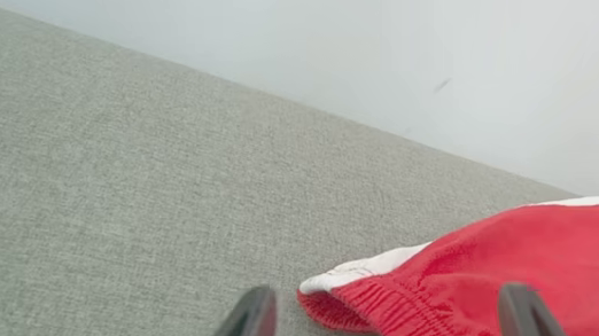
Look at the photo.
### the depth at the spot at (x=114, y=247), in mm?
209 mm

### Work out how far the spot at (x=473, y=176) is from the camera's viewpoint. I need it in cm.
37.9 cm

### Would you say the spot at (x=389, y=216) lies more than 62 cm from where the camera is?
nope

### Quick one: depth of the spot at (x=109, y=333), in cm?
17.8 cm

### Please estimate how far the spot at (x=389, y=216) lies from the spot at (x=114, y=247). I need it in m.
0.137 m

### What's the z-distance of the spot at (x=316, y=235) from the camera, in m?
0.250 m

